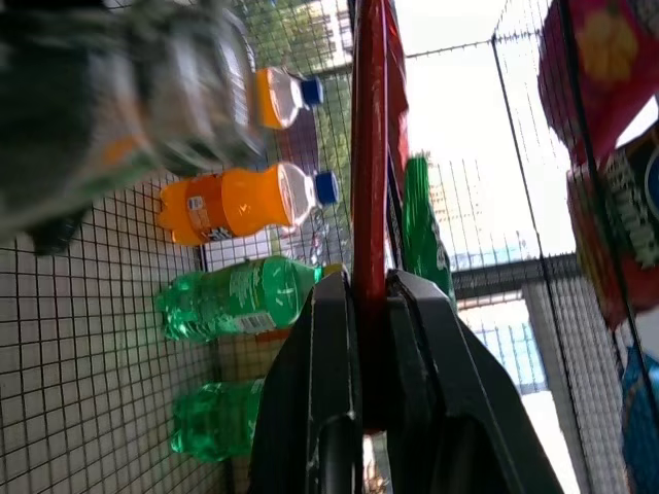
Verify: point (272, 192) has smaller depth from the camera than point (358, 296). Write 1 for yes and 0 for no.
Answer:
0
